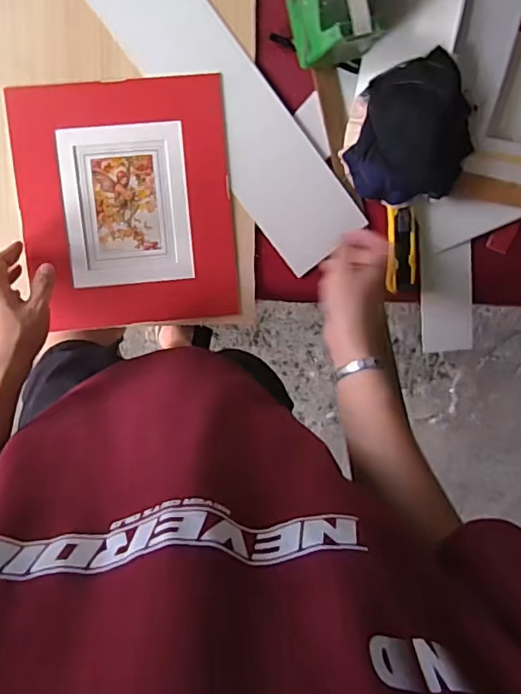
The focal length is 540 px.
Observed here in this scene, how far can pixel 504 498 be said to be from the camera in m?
1.719

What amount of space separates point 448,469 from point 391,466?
1266 millimetres

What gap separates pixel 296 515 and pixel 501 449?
5.024 ft

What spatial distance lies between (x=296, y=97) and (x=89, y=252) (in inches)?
12.07

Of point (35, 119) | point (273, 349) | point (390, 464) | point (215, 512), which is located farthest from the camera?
point (273, 349)

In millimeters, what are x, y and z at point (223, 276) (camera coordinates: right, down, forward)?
(-47, -88, 651)

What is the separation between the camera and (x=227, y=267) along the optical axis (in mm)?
648

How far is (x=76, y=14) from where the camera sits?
0.547 meters

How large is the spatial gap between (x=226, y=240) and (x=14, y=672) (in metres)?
0.488

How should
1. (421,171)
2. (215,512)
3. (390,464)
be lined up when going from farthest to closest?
(421,171)
(390,464)
(215,512)

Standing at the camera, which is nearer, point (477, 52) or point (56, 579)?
point (56, 579)

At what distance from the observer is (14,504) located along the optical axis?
346 mm

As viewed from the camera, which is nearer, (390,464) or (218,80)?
(390,464)

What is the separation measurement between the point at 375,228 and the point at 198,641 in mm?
538

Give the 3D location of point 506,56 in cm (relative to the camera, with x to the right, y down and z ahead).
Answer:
(27.7, -33.1, 60.7)

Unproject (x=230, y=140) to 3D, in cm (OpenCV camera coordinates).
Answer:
(-3.6, -24.5, 61.2)

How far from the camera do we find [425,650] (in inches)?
10.52

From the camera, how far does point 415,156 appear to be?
2.013ft

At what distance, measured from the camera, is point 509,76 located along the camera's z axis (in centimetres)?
63.7

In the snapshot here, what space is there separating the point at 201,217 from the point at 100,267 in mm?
135

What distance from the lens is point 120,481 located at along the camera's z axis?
368 mm

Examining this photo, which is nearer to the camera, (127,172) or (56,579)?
(56,579)

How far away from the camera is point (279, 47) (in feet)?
1.951
